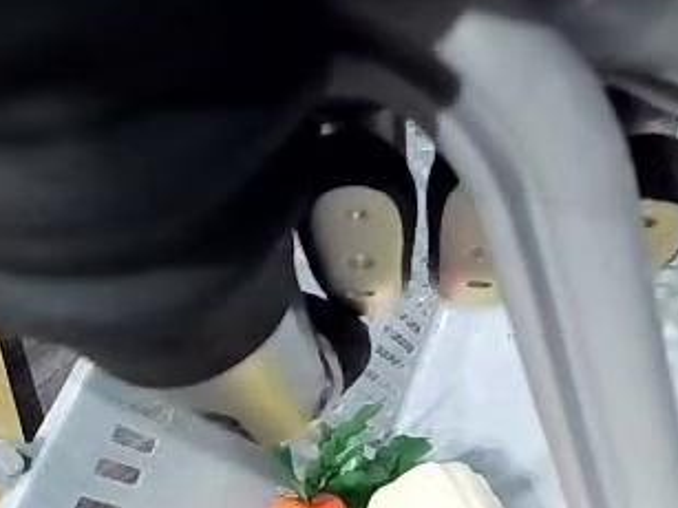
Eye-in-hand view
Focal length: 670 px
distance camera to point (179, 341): 74 mm.
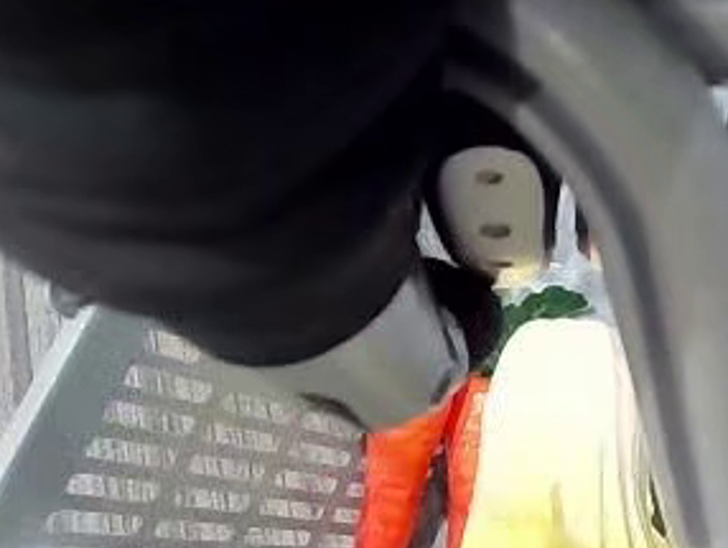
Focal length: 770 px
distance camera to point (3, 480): 300 mm.
